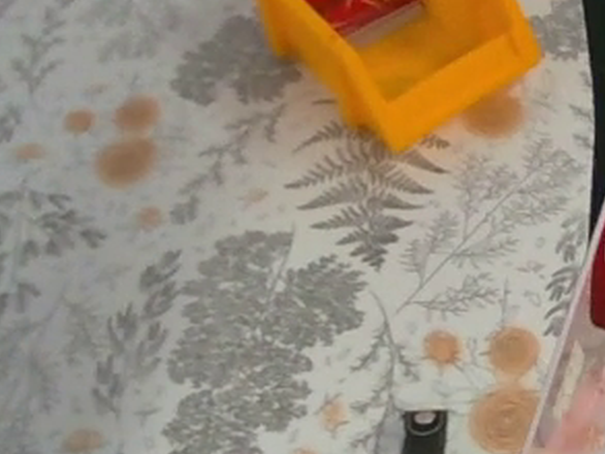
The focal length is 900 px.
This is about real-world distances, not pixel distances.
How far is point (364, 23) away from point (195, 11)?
13.8 centimetres

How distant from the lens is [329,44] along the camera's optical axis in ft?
1.750

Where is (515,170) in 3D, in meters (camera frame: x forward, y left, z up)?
(0.547, -0.133, 0.036)

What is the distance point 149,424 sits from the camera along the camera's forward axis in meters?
0.499

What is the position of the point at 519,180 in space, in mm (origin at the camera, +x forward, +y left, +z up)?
(542, -134, 29)

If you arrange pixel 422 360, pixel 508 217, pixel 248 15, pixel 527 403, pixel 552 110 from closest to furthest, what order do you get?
pixel 527 403, pixel 422 360, pixel 508 217, pixel 552 110, pixel 248 15

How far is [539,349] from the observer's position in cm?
47.1

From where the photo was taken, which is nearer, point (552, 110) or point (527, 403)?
point (527, 403)

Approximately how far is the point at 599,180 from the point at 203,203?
1.530 feet

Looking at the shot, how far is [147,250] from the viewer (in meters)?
0.569

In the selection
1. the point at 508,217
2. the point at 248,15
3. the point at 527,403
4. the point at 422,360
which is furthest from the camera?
the point at 248,15

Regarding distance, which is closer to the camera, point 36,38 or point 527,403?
point 527,403

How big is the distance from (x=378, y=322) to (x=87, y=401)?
0.159 m

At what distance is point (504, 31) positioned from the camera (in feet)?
1.842

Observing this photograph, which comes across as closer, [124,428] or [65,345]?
[124,428]

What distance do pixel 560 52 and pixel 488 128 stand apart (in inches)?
3.38

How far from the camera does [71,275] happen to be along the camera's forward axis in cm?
57.0

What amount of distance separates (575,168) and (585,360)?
43.1 cm

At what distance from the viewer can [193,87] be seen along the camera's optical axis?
646 millimetres

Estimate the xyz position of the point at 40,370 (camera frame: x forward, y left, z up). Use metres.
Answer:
(0.534, 0.137, -0.078)

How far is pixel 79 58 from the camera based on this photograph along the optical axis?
685 mm

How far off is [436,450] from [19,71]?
421 millimetres

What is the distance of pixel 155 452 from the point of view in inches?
19.20
